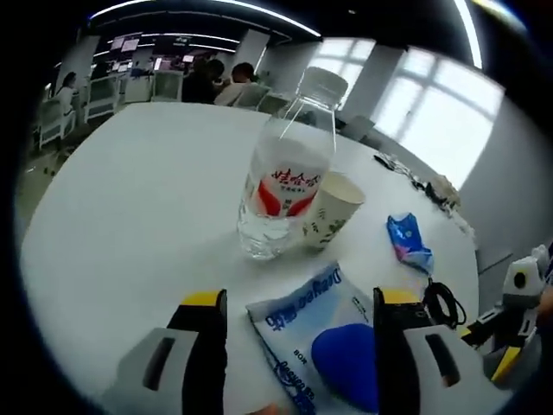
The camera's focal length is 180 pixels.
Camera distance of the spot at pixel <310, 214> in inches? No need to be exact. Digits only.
8
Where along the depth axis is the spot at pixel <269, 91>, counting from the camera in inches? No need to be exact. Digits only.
70
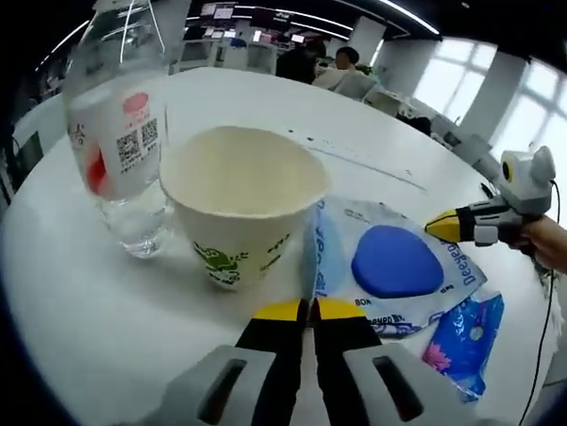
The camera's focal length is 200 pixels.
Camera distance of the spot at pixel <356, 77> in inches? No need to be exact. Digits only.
56
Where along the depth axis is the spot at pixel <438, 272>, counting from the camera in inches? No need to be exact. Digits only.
6
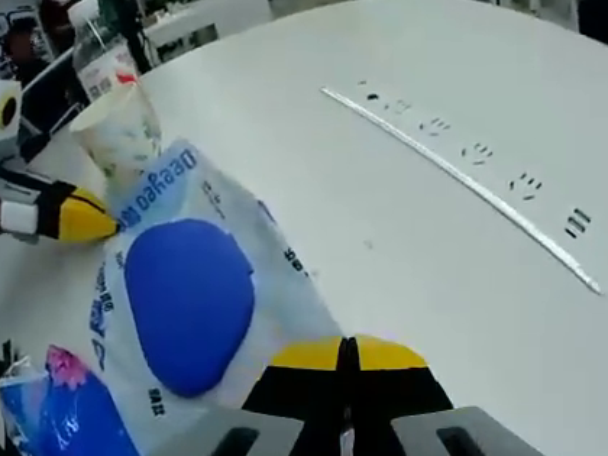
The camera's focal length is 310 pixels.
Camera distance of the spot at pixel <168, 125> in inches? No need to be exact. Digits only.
12
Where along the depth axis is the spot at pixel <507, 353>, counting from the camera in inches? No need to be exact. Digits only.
4
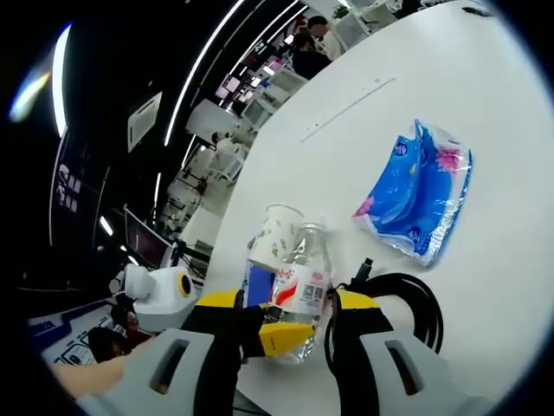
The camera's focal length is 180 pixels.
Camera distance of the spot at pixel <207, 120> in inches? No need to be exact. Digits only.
183
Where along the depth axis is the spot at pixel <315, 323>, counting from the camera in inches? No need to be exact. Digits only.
7
